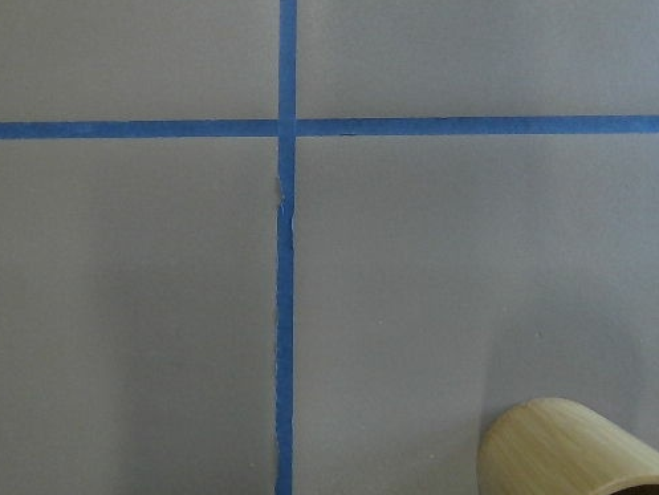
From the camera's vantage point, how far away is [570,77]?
353mm

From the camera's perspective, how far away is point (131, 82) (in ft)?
1.192

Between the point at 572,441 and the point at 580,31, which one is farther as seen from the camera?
the point at 580,31

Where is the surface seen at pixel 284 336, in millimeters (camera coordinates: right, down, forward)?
(-26, 52, 356)

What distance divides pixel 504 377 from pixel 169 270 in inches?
8.02

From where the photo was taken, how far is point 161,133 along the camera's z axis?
1.187 feet

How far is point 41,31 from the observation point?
36.6cm

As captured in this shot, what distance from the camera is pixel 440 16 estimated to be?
1.169 ft

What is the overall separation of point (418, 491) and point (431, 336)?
0.089 meters

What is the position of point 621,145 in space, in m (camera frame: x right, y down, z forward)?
(0.166, -0.058, 0.350)

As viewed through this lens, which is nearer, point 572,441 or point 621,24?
point 572,441

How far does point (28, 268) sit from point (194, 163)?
0.385 feet

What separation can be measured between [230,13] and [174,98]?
0.060m

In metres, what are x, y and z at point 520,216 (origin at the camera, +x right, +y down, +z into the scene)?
(0.109, -0.017, 0.352)

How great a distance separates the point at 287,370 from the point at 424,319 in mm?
85

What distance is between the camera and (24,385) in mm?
362

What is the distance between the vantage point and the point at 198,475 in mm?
357

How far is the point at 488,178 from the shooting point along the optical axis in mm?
353

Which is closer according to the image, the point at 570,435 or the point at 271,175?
the point at 570,435

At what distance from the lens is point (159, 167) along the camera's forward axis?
14.23 inches

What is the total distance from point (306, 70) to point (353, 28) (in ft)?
0.120
